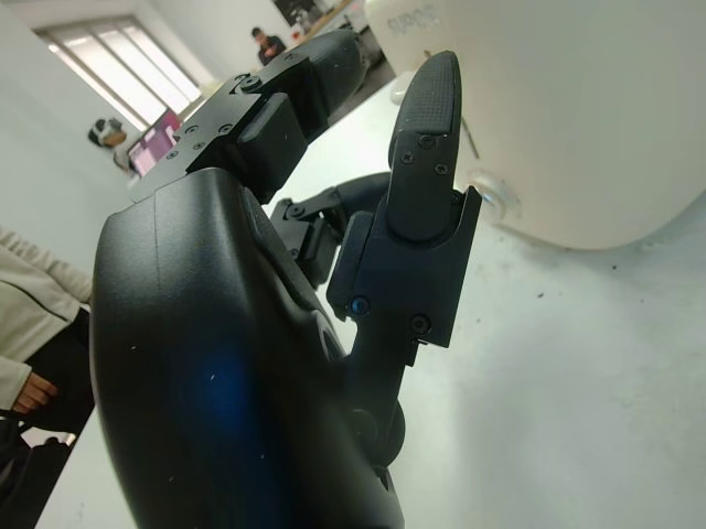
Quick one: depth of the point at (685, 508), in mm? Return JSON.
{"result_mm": 96}
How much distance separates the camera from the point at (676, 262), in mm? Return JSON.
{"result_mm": 143}
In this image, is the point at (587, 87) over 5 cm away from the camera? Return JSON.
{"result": true}
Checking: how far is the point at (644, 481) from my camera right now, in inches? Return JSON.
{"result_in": 4.2}
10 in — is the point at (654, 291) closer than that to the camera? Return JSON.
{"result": true}
